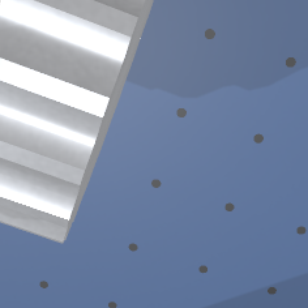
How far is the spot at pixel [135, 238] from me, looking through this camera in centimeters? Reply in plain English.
Somewhere near 12.1 centimetres.
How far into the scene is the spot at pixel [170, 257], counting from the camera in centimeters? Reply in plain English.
It's 12.2 centimetres away.
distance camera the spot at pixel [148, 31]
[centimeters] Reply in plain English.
It's roughly 10.6 centimetres from the lens.
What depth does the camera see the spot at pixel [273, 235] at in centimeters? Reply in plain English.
11.8 centimetres.
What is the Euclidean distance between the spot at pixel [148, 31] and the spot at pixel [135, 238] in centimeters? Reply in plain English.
Just about 4.0 centimetres.
